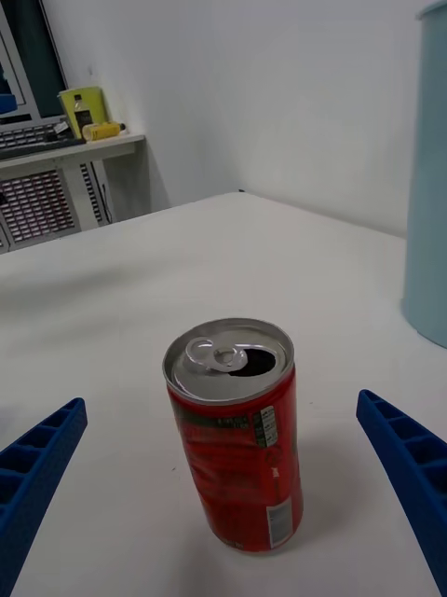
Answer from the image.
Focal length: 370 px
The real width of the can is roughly 4.7 cm.
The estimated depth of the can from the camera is 13.4 cm.
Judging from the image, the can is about 10.9 cm long.
